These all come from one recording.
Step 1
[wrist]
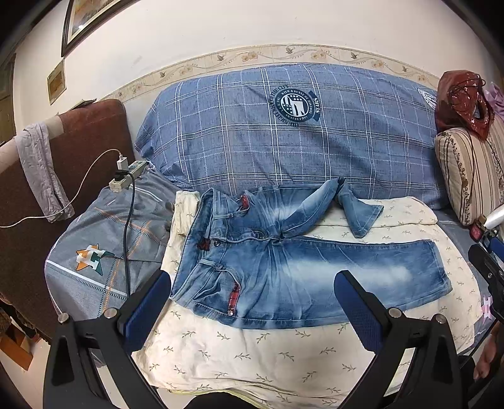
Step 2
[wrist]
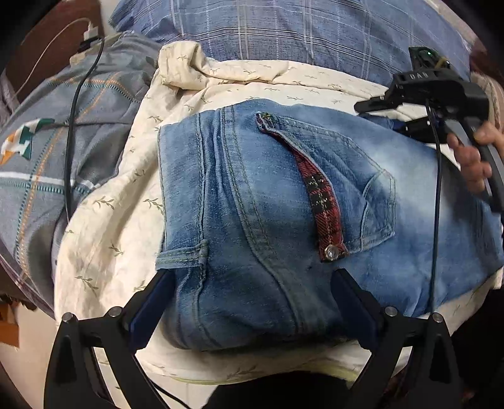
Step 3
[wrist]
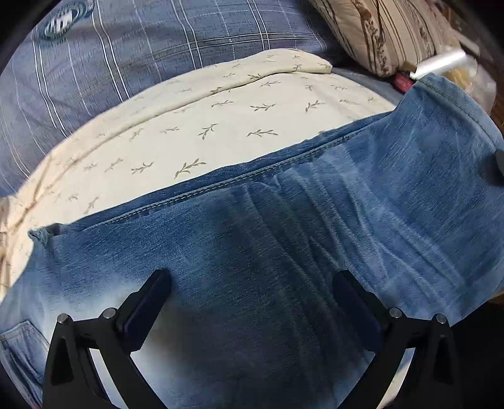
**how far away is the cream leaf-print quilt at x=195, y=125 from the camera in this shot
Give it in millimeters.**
188

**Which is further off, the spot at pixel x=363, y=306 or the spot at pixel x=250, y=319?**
spot at pixel x=250, y=319

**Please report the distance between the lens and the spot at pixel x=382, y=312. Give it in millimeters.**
62

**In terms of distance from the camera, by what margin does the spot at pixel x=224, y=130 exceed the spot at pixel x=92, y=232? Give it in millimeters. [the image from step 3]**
54

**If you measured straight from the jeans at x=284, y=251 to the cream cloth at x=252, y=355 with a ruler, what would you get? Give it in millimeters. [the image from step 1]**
234

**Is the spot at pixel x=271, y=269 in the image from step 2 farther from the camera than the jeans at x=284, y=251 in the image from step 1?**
no

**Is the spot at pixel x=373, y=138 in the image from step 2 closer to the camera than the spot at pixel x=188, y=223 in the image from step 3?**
no

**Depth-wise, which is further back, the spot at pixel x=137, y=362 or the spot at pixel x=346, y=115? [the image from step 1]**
spot at pixel x=346, y=115

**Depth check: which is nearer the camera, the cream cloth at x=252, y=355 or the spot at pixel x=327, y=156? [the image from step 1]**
cream cloth at x=252, y=355

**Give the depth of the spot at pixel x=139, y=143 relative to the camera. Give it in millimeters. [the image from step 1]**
644

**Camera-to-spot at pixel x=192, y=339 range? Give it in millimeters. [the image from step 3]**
92

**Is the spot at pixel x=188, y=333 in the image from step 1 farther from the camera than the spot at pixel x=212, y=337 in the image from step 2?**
yes

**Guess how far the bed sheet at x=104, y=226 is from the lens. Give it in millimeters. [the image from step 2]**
132

